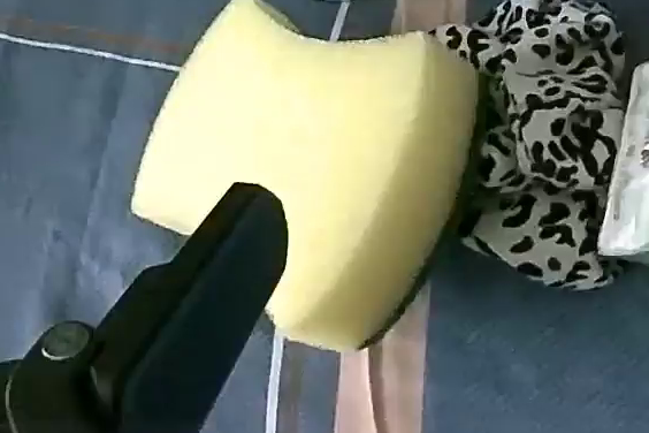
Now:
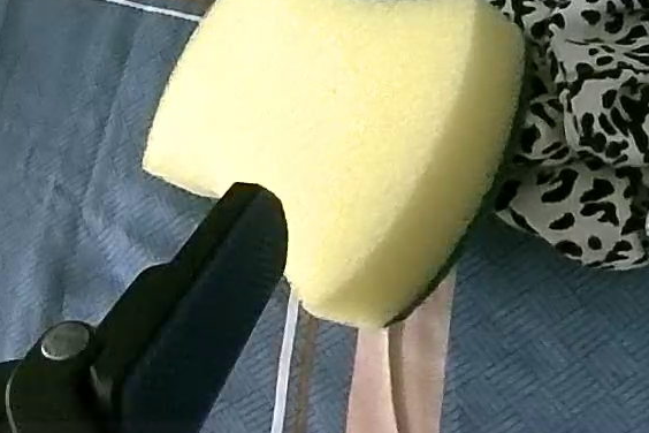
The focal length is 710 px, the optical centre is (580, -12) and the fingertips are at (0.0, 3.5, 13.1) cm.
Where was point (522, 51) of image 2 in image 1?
[477, 86]
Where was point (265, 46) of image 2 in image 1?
[238, 92]
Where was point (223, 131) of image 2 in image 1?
[204, 174]
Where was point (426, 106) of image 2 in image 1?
[383, 142]
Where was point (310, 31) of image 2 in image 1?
[278, 77]
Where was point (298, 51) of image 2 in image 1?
[268, 96]
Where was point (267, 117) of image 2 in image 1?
[242, 158]
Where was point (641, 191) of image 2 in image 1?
[596, 213]
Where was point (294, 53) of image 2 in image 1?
[264, 98]
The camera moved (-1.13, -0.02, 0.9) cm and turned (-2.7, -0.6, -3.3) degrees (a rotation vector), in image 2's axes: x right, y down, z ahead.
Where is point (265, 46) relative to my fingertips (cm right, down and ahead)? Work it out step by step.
In image 1: (238, 92)
Lens distortion: too large to triangulate
Estimated depth: about 16.1 cm
Right of the camera: about -7.7 cm
Down from the camera: about 1.4 cm
From the fingertips = (right, down, depth) - fingertips = (-7.7, 1.4, 16.1) - (0.0, 3.5, 13.1) = (-7.7, -2.1, 3.0) cm
If I closed now, would that point be between the fingertips? no
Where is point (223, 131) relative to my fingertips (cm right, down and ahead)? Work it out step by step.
In image 1: (204, 174)
Lens distortion: too large to triangulate
Estimated depth: about 15.4 cm
Right of the camera: about -8.6 cm
Down from the camera: about 3.5 cm
From the fingertips = (right, down, depth) - fingertips = (-8.6, 3.5, 15.4) - (0.0, 3.5, 13.1) = (-8.6, 0.0, 2.3) cm
If I closed now, would that point be between the fingertips? no
